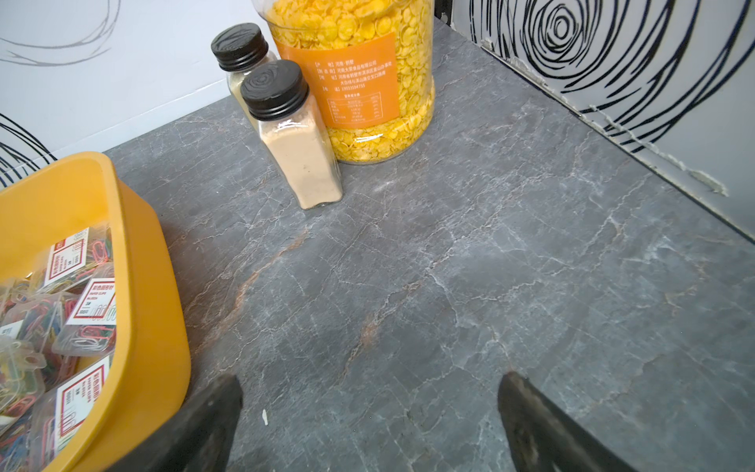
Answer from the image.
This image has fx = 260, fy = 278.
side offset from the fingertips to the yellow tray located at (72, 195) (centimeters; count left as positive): 27.6
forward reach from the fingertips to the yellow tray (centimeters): 16.7
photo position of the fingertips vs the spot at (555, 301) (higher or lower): lower
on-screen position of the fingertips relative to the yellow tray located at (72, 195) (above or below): below
